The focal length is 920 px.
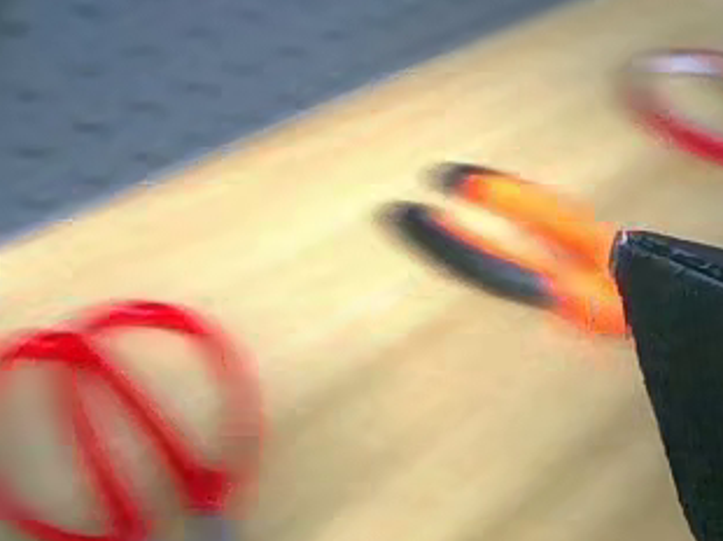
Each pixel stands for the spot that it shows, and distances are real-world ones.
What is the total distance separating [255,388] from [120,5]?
138 mm

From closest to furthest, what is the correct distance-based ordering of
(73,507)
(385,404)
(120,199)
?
(73,507), (385,404), (120,199)

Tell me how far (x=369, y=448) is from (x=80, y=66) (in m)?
0.160

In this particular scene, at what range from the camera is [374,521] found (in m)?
0.280

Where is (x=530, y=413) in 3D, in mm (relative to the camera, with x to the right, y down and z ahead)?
(54, 47, 318)

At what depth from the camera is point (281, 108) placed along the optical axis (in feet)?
1.309

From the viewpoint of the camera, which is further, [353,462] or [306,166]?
[306,166]

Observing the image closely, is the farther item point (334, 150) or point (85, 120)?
point (334, 150)

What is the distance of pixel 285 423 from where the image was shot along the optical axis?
298 mm

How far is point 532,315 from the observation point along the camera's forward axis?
0.351 metres

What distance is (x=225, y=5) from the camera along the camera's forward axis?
0.336 m

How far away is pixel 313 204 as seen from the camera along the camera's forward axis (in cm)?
37.6

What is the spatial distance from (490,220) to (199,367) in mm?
140

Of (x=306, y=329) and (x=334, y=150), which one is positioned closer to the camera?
(x=306, y=329)

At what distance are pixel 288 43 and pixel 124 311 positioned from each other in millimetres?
135

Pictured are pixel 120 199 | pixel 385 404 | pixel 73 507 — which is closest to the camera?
pixel 73 507

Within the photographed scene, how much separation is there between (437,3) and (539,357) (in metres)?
0.187

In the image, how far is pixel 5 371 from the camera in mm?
291

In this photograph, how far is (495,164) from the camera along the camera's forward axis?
0.409 meters

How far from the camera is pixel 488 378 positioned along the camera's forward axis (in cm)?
32.6

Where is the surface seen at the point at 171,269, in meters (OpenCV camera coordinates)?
(-0.071, 0.000, 0.337)

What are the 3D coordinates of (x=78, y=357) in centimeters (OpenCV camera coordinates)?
(-9.4, 3.0, 29.8)

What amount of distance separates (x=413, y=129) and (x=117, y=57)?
15.3 cm
